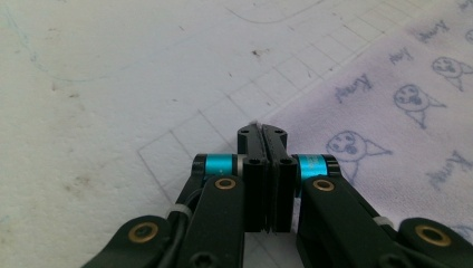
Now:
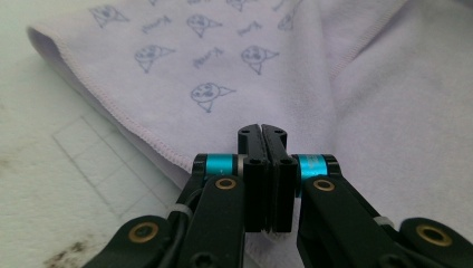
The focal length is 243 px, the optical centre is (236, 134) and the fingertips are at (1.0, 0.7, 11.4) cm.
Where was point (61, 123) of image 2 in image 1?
[148, 136]
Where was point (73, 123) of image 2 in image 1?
[160, 138]
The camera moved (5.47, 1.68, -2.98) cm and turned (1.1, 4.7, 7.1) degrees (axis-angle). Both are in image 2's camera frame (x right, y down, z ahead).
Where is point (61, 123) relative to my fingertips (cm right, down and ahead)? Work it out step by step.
In image 1: (148, 136)
Lens distortion: small
With the camera's turn undone = (148, 136) rotated by (-1.1, -4.7, -7.1) degrees = (126, 153)
Parallax in x = 126 − 61 = 65 px
Pixels from centre = 126 − 236 = -110 px
Depth = (focal length × move right − pixels from centre × move ahead) / parallax = (243 × 5.47 − (-110) × (-2.98)) / 65 = (1329.21 − 327.8) / 65 = 1001.41 / 65 = 15.4 cm
Right of the camera = (x − centre x) × depth / focal length = (61 − 236) × 15.4 / 243 = -11.1 cm
Down from the camera = (y − centre y) × depth / focal length = (123 − 134) × 15.4 / 243 = -0.7 cm
Offset = (right, down, depth) − fingertips = (-11.1, -0.7, 15.4) − (1.0, 0.7, 11.4) = (-12.1, -1.4, 4.0) cm
Between the fingers? no
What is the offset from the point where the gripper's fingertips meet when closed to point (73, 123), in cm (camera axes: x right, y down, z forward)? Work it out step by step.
In image 1: (160, 138)
Lens distortion: small
With the camera's turn undone = (160, 138) rotated by (-1.1, -4.7, -7.1) degrees = (139, 154)
Parallax in x = 139 − 73 = 66 px
Pixels from centre = 139 − 236 = -97 px
Depth = (focal length × move right − pixels from centre × move ahead) / parallax = (243 × 5.47 − (-97) × (-2.98)) / 66 = (1329.21 − 289.06) / 66 = 1040.15 / 66 = 15.8 cm
Right of the camera ≈ -10.8 cm
Down from the camera ≈ -0.7 cm
Offset = (right, down, depth) − fingertips = (-10.8, -0.7, 15.8) − (1.0, 0.7, 11.4) = (-11.8, -1.4, 4.4) cm
Between the fingers? no
